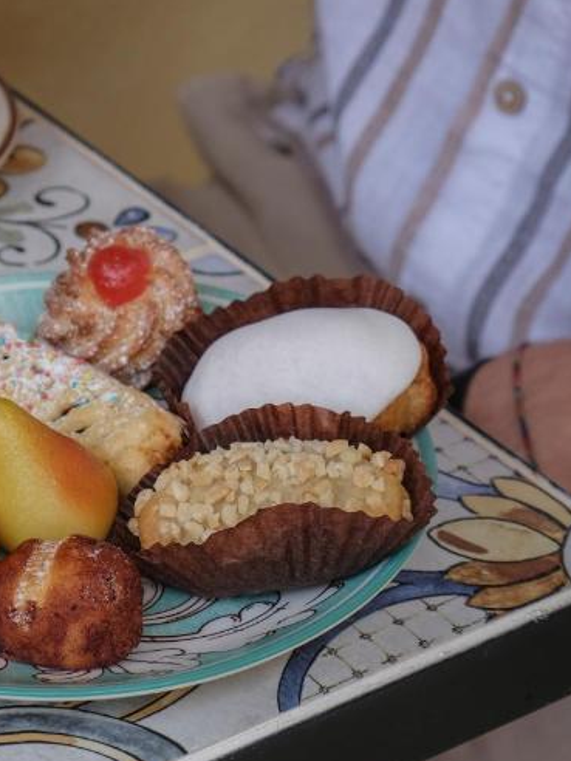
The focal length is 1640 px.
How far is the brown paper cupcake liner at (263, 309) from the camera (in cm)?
67.4
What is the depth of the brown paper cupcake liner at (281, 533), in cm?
55.4
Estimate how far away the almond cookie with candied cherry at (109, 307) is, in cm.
69.1
